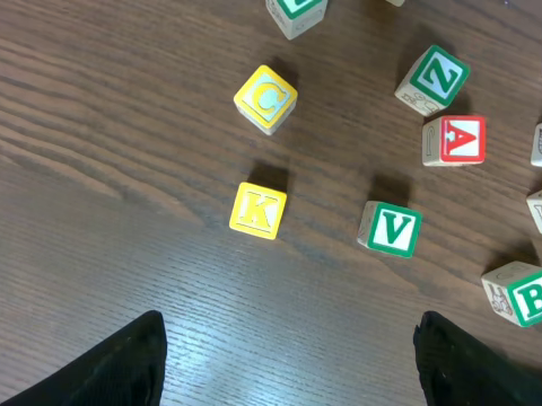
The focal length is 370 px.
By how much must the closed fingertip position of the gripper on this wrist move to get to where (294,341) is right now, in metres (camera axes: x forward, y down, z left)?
(0.165, 0.065, -0.013)

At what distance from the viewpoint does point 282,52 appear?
0.26 metres

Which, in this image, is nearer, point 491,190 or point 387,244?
point 387,244

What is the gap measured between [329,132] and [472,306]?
0.16 m

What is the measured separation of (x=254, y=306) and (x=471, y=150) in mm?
178

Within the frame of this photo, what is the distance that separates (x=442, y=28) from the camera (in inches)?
9.99

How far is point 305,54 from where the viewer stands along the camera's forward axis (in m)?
0.26

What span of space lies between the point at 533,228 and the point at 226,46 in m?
0.26

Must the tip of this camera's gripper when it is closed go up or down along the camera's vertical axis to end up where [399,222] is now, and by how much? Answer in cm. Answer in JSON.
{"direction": "up", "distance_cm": 2.1}

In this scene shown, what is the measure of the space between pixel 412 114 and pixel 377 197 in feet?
0.21

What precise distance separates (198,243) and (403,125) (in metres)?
0.17

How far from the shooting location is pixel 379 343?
25.9 centimetres

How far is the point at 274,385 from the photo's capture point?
26.1 cm

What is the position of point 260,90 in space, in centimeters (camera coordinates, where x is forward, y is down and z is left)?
(22.7, -6.9, 0.6)

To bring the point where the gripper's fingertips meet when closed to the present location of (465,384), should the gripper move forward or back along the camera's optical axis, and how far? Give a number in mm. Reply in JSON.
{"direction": "back", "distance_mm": 27}

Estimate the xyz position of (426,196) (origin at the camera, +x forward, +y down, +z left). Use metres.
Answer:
(0.256, -0.004, -0.111)

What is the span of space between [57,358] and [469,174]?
0.32m

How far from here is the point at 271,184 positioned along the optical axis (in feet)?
0.85

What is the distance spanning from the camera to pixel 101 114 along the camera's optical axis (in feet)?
0.85

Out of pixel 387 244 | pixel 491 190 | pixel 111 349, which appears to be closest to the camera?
pixel 111 349

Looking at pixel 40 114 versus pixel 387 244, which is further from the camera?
pixel 40 114

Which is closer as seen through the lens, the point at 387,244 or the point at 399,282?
the point at 387,244

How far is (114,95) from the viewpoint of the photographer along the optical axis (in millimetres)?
260

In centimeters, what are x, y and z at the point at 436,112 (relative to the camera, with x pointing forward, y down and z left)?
(23.9, -6.1, -11.0)

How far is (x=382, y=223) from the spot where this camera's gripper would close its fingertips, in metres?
0.15

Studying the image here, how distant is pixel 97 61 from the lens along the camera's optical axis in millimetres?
260

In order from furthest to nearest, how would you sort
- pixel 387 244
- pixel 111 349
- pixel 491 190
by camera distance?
1. pixel 491 190
2. pixel 387 244
3. pixel 111 349
